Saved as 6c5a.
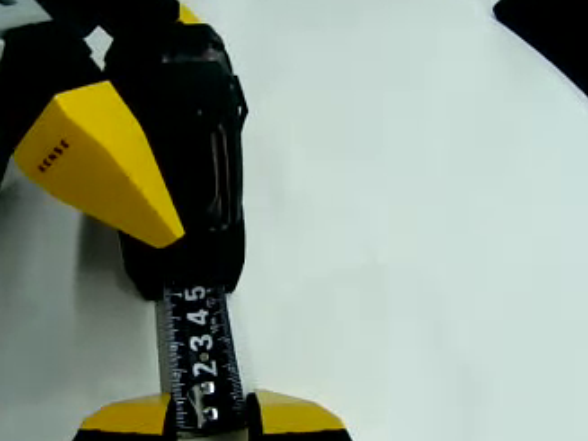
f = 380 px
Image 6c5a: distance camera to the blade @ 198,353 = 12 centimeters
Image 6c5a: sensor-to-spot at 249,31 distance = 29 centimeters
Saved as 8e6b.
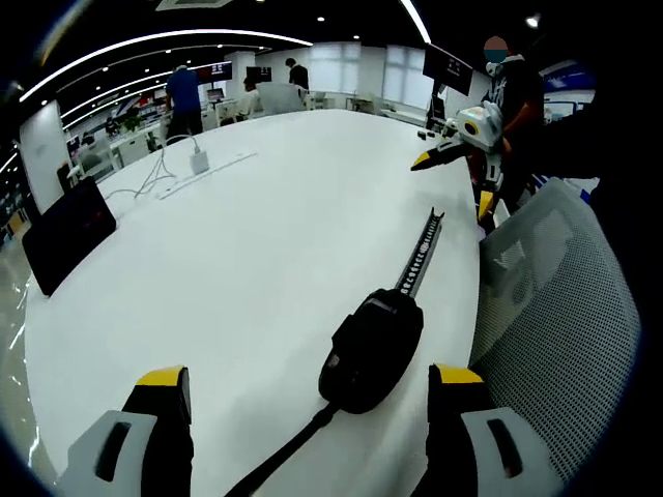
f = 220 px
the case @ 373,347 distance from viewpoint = 11 centimeters
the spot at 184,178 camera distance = 44 centimeters
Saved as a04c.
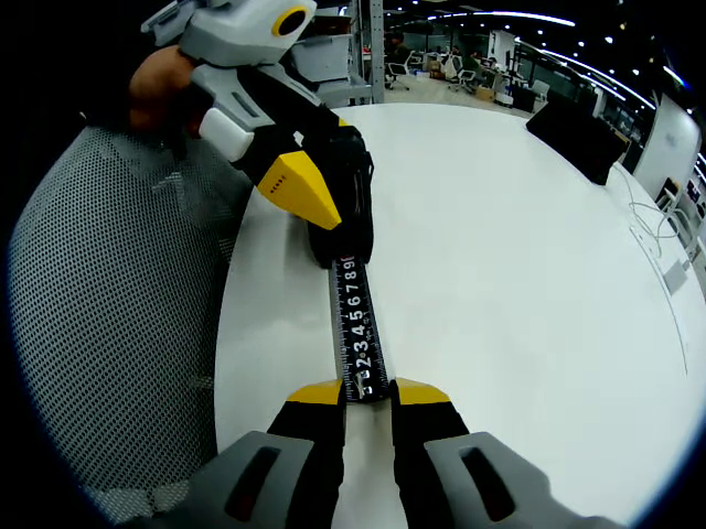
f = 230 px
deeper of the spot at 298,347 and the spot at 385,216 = The spot at 385,216
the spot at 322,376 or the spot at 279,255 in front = The spot at 322,376
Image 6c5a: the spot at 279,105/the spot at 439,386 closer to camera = The spot at 439,386
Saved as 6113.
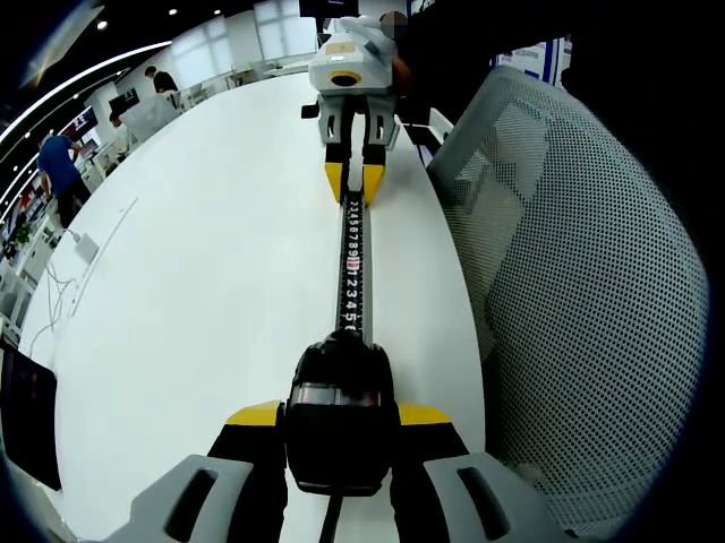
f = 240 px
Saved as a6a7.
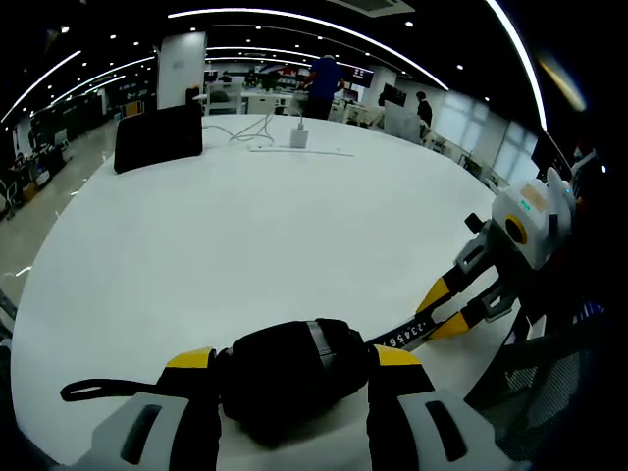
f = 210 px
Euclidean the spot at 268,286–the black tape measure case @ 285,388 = 14 centimeters
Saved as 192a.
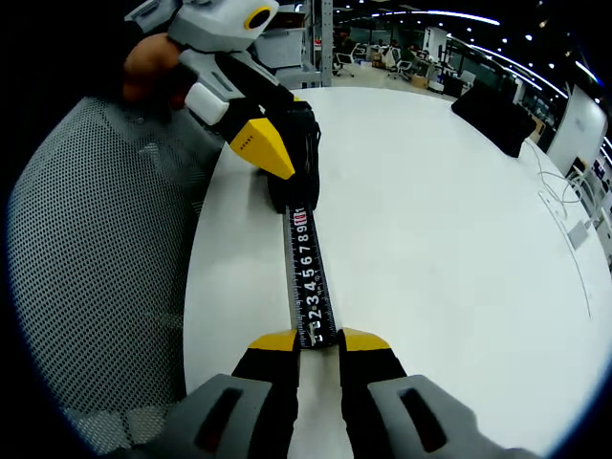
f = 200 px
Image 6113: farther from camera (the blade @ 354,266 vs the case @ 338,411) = The blade
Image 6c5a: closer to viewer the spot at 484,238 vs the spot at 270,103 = The spot at 484,238
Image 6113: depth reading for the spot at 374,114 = 20 centimeters
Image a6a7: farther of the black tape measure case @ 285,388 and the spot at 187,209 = The spot at 187,209
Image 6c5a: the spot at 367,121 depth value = 23 centimeters
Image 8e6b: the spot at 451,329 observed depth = 20 centimeters
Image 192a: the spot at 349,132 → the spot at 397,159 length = 9 centimeters
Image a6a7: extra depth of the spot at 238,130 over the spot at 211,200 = 30 centimeters
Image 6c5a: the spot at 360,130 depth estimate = 23 centimeters
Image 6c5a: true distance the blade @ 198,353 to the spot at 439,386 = 10 centimeters
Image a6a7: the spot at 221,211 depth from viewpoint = 27 centimeters
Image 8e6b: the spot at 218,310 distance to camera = 20 centimeters
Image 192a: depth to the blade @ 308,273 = 14 centimeters
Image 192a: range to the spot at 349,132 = 27 centimeters
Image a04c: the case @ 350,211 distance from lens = 14 centimeters
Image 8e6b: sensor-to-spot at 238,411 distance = 14 centimeters
